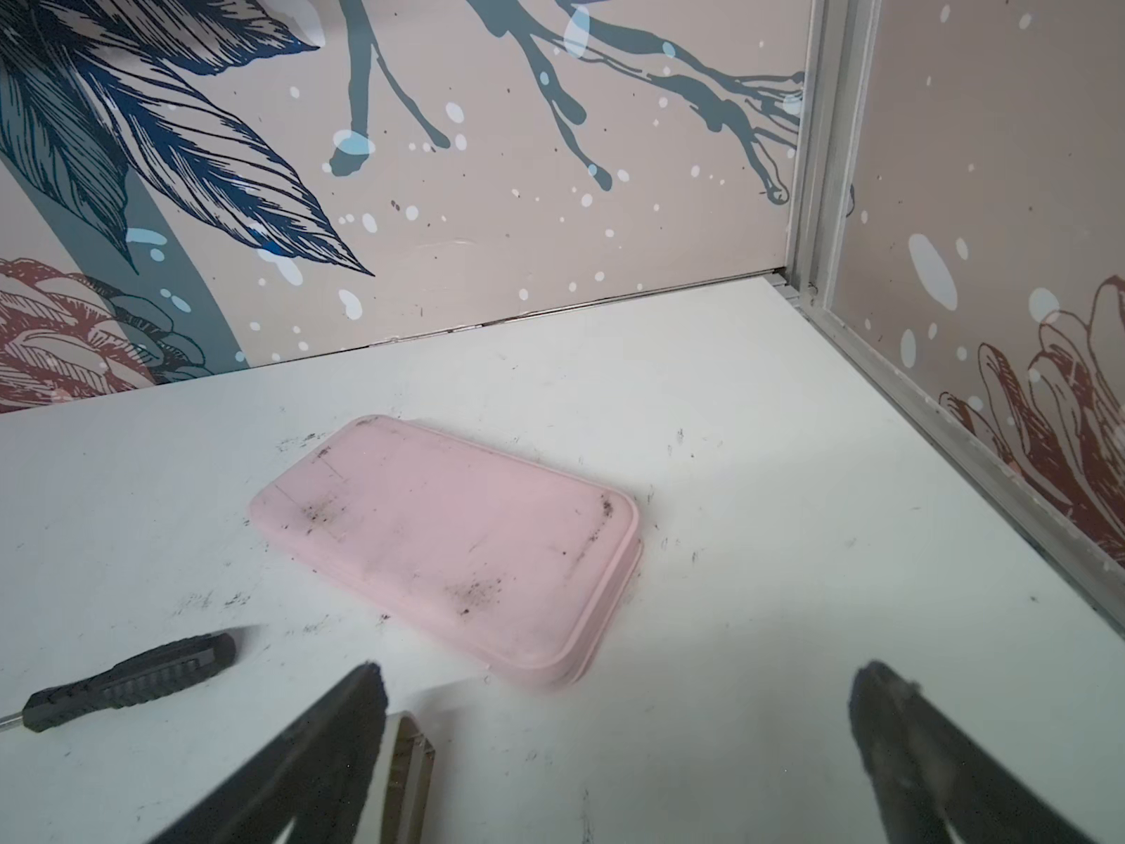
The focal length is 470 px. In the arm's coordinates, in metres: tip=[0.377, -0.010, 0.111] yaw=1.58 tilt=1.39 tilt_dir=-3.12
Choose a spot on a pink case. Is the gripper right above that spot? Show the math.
Pink case: pixel (475, 540)
Spot straight below the gripper: (636, 842)
Gap right in the image ≈ -0.069 m
Gap up in the image ≈ 0.097 m
Image right, in the arm's axes = (cos(yaw), sin(yaw)) = (cos(1.58), sin(1.58)) = (-0.009, 1.000)
Image up, in the arm's axes = (-sin(yaw), cos(yaw)) = (-1.000, -0.009)
Move = gap right * image right + gap up * image up = -0.069 * (-0.009, 1.000) + 0.097 * (-1.000, -0.009) = (-0.096, -0.070) m
Goal = tip + move = (0.377, -0.010) + (-0.096, -0.070) = (0.281, -0.080) m
Distance to move = sqrt((-0.096)^2 + (-0.070)^2) = 0.119 m
Lined up (within 0.02 m)? 0.119 >= 0.02, so no
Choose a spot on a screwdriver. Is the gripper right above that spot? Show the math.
Screwdriver: pixel (180, 663)
Spot straight below the gripper: (636, 842)
Gap right in the image ≈ -0.194 m
Gap up in the image ≈ 0.059 m
Image right, in the arm's axes = (cos(yaw), sin(yaw)) = (cos(1.58), sin(1.58)) = (-0.009, 1.000)
Image up, in the arm's axes = (-sin(yaw), cos(yaw)) = (-1.000, -0.009)
Move = gap right * image right + gap up * image up = -0.194 * (-0.009, 1.000) + 0.059 * (-1.000, -0.009) = (-0.057, -0.195) m
Goal = tip + move = (0.377, -0.010) + (-0.057, -0.195) = (0.320, -0.205) m
Distance to move = sqrt((-0.057)^2 + (-0.195)^2) = 0.203 m
Lined up (within 0.02 m)? 0.203 >= 0.02, so no
